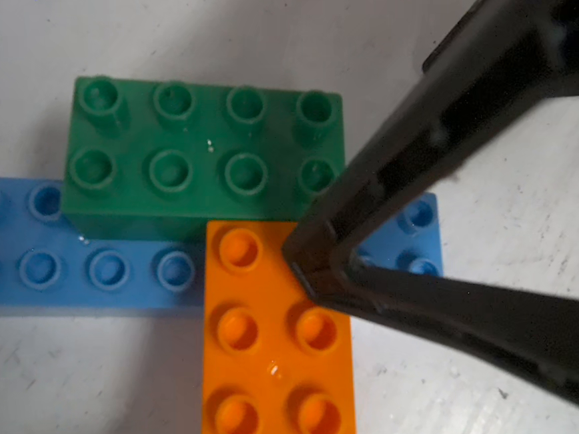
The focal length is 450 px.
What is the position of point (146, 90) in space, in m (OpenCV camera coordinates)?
(-0.033, -0.027, 0.105)

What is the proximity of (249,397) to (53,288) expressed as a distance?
0.054 metres

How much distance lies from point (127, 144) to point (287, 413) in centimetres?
6.4

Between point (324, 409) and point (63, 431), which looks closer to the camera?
point (324, 409)

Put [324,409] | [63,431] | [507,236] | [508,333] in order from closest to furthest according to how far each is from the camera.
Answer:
[508,333] → [324,409] → [63,431] → [507,236]

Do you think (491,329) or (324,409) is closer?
(491,329)

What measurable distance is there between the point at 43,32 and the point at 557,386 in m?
0.166

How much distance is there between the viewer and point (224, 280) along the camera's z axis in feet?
0.306

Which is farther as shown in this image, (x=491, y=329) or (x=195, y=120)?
(x=195, y=120)

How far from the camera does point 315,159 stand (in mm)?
102

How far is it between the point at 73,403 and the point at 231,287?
0.211 ft

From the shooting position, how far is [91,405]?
0.391 ft

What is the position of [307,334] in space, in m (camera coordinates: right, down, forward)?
(0.004, 0.023, 0.093)

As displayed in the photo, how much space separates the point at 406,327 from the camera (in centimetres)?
8.0

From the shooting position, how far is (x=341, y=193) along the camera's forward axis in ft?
0.235

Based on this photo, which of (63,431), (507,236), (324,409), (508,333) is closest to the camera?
(508,333)

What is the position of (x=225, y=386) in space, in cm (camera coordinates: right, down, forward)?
(-1.3, 3.2, 8.6)

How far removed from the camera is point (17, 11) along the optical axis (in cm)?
15.0

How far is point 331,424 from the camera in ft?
0.285

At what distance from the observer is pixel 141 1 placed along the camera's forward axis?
0.157m

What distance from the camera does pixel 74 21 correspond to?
15.2 cm

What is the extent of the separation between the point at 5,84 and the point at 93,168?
7.1 centimetres

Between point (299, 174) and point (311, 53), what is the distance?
0.243 ft
